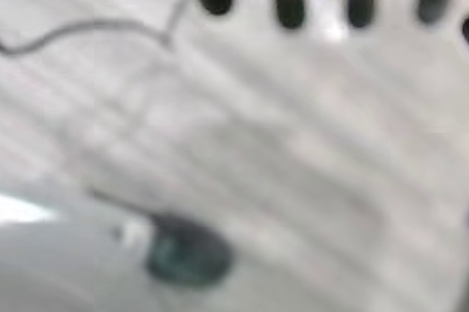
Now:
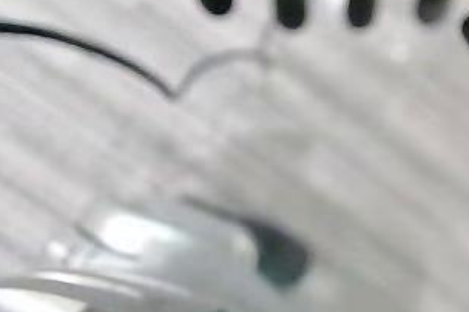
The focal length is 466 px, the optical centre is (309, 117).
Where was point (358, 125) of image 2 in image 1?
[289, 111]
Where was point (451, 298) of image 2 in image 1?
[384, 290]
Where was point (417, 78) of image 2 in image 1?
[352, 61]
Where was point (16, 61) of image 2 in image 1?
out of view
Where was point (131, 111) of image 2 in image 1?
[31, 97]
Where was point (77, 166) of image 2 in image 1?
out of view
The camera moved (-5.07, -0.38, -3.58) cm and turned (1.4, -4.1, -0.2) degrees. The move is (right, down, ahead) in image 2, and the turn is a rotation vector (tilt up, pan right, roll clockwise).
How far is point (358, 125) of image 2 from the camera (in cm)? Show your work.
In image 1: (289, 111)
Lens distortion: small
Without the rotation = (289, 111) rotated by (-1.4, 4.1, 0.2) degrees = (322, 122)
Disparity in x = 322 - 358 = -36 px
Pixels from centre = 322 - 309 = 13 px
Depth = (focal length * move right - pixels from centre * move ahead) / disparity = (466 * (-5.07) - 13 * (-3.58)) / (-36) = (-2362.62 - (-46.54)) / (-36) = -2316.08 / (-36) = 64.3 cm
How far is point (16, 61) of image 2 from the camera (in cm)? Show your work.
In image 1: out of view, so can't triangulate
Depth ~ 53.3 cm
